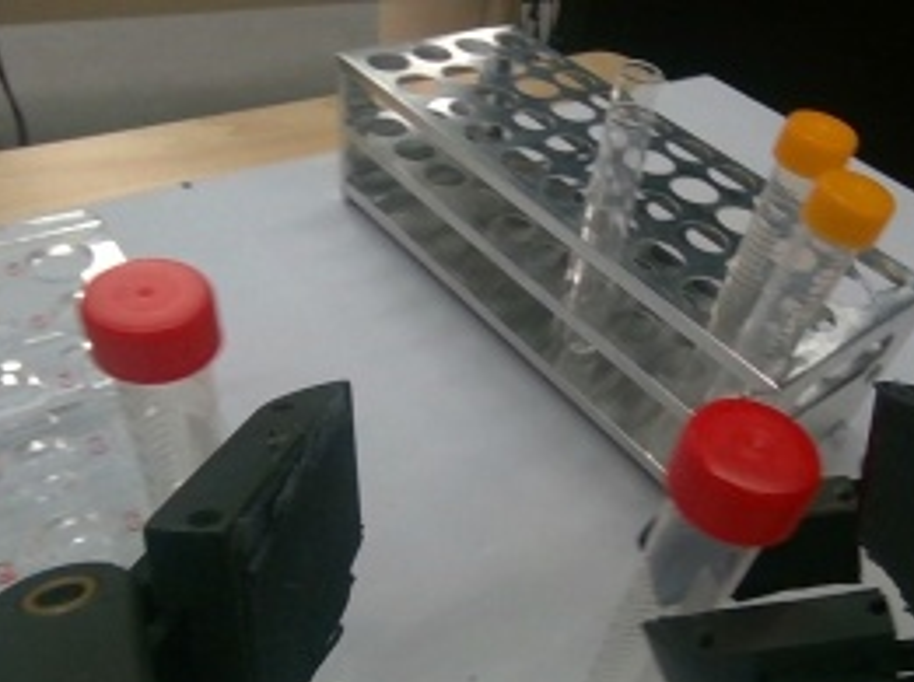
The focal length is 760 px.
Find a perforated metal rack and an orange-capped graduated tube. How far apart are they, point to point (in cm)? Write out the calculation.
Perforated metal rack: at (474, 113), depth ~ 30.8 cm
Orange-capped graduated tube: at (817, 138), depth ~ 20.9 cm
Difference across the image ~ 11.2 cm
Depth difference = 30.8 - 20.9 = 9.9 cm
Straight-line distance = sqrt(difference across the image**2 + depth difference**2) = sqrt(11.2**2 + 9.9**2) = 14.9 cm
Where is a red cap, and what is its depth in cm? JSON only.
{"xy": [148, 309], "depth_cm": 12.1}
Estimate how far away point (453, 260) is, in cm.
33.2
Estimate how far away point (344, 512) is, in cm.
9.4
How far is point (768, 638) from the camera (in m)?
0.119
